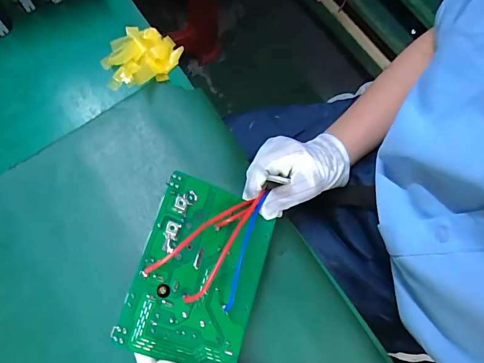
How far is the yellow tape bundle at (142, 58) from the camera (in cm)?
43.2
